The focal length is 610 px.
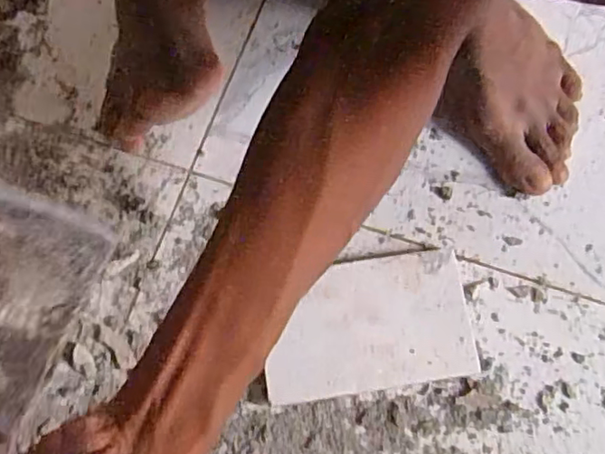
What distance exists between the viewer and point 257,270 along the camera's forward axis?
0.955 feet

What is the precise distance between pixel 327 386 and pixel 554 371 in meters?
0.158

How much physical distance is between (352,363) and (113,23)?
1.113 ft

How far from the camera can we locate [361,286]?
0.426 meters

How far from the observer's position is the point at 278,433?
1.327 ft

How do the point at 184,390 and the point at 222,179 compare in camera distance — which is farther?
the point at 222,179

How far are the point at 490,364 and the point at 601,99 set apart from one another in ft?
0.769

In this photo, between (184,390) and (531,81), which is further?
(531,81)

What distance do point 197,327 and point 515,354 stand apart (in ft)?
0.794

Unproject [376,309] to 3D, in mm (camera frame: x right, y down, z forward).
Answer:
(51, 57, 421)

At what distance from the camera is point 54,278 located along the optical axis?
0.265 meters

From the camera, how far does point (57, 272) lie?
264 mm

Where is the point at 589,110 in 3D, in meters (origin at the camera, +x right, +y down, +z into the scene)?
(0.228, -0.092, 0.481)

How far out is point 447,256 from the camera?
0.437 meters

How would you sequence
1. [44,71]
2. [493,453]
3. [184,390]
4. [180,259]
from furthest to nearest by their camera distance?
[44,71] > [180,259] > [493,453] > [184,390]

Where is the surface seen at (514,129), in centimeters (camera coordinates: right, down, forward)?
(16.1, -7.4, 46.1)

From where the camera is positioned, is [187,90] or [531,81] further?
[531,81]

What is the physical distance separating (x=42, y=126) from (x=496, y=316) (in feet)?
1.225

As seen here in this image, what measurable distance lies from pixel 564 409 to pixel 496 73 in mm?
249

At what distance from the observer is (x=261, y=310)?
0.290m

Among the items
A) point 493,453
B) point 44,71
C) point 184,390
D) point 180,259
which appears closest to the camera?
point 184,390

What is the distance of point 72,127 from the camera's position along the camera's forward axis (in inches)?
18.95

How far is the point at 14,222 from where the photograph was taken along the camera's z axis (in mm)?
259
